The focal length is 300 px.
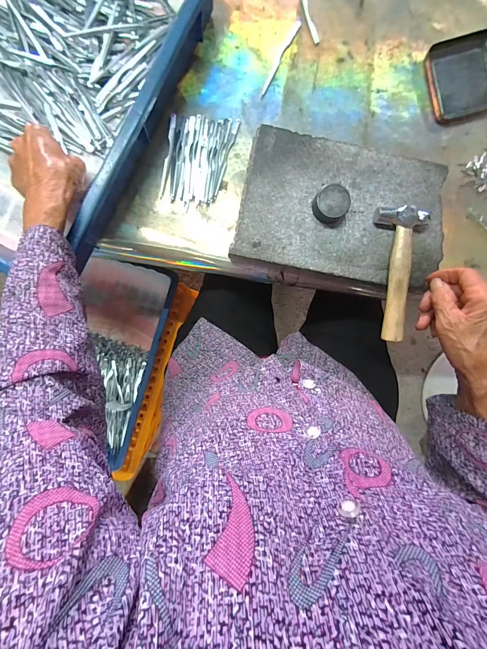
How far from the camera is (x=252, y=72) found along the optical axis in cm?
39.8

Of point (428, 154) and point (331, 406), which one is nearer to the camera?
point (331, 406)

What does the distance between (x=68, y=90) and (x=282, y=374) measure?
1.432 ft

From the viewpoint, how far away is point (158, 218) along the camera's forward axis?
397 mm

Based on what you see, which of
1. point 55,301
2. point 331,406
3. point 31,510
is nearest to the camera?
point 31,510

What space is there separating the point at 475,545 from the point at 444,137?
0.49 metres

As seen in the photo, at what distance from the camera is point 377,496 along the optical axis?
21.6 centimetres

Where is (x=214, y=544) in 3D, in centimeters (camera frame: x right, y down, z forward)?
(-1.7, 12.8, 17.3)

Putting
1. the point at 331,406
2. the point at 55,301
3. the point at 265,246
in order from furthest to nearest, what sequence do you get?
the point at 265,246 → the point at 331,406 → the point at 55,301

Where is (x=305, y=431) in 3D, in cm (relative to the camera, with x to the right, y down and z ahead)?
(5.6, 9.7, 26.9)

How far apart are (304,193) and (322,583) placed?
348 millimetres

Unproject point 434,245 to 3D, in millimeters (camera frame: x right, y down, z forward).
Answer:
(230, -96, 357)

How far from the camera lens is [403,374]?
3.286 ft

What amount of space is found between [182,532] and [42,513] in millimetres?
82

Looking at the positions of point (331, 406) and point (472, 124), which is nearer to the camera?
point (331, 406)

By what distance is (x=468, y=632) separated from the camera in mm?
139

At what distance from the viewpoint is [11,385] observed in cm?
23.1

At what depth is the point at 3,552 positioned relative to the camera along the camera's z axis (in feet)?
0.53

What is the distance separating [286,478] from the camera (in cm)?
21.4

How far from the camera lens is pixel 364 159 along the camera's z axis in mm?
350

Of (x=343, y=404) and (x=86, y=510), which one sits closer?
(x=86, y=510)

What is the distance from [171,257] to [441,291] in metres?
0.33

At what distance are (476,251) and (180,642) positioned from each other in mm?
516
